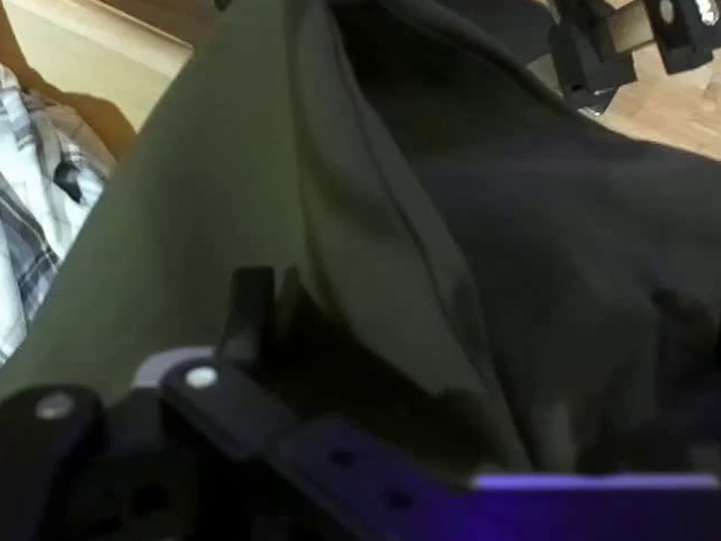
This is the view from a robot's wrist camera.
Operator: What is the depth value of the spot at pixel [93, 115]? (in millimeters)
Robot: 591 millimeters.
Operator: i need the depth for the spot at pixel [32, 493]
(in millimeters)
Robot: 93 millimeters.
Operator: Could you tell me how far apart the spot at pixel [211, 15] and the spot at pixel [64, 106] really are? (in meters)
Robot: 0.46 meters.
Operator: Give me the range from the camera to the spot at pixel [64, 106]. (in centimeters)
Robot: 59 centimeters.
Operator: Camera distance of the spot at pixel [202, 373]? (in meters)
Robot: 0.12 meters.
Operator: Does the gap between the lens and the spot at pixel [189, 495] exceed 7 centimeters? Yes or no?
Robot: Yes.
